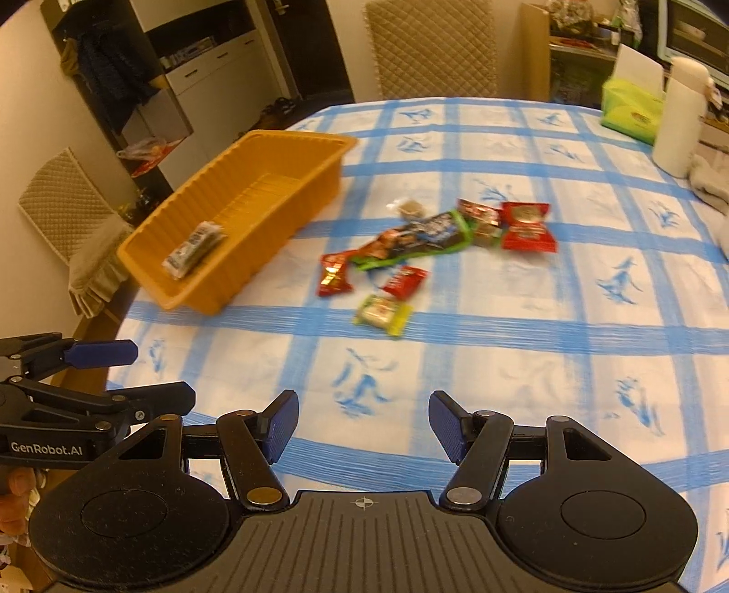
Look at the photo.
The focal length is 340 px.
Kindly provide the distance between the yellow-green packet at pixel (383, 315) and the long dark bar at pixel (419, 240).
1) 5.2 cm
2) 8.1 cm
3) 12.6 cm
2) 8.1 cm
Kindly provide the distance between the spot at (524, 254) and the spot at (132, 105).
1) 503.8 cm
2) 236.1 cm
2) 236.1 cm
Kindly provide the distance between the spot at (582, 99) and the spot at (326, 415).
1) 140.1 cm
2) 66.3 cm
3) 31.3 cm
4) 296.3 cm
1) 140.1 cm
Kindly provide the distance between the spot at (540, 169) and the spot at (521, 189).
1) 3.4 cm
2) 5.8 cm
2) 5.8 cm
How far is the yellow-green packet at pixel (383, 315) from me, looking through this camera?
1) 14.7 cm
2) 26.9 cm
2) 26.9 cm
Does the spot at (521, 189) fall at a range of less than 15 cm from the camera?
1) No
2) Yes
1) No
